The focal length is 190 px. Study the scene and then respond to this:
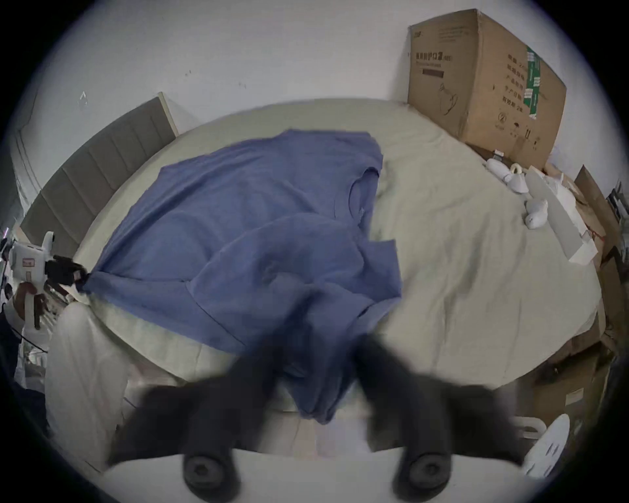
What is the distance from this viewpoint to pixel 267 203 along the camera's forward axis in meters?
0.249

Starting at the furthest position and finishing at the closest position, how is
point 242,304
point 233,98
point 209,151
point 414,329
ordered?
point 233,98 > point 209,151 > point 242,304 > point 414,329

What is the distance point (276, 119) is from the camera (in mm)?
556

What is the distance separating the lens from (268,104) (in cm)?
84.2

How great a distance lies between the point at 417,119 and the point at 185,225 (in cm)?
78.8

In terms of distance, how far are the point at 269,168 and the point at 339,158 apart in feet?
0.420

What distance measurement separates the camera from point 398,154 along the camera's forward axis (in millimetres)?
318

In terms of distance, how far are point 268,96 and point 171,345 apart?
1.196 m

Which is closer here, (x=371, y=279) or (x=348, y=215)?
(x=371, y=279)

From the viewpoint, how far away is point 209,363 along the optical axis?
0.459 feet

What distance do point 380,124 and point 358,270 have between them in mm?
477

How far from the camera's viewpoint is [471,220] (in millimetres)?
209

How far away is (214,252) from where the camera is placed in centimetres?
24.4

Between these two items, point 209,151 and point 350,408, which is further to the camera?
point 209,151

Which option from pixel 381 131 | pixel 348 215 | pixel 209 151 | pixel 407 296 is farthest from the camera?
pixel 209 151

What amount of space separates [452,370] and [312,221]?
8.71 inches

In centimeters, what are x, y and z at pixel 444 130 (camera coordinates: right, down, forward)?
(45.0, -42.0, 45.1)

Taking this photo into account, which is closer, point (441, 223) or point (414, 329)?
point (414, 329)

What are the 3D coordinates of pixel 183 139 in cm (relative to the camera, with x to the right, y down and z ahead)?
(-69.6, -59.9, 71.4)

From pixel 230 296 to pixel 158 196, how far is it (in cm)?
36.7

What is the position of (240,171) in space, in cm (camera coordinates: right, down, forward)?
(-14.3, -15.8, 32.5)

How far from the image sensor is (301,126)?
45.4 centimetres

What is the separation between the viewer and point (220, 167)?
0.352 metres
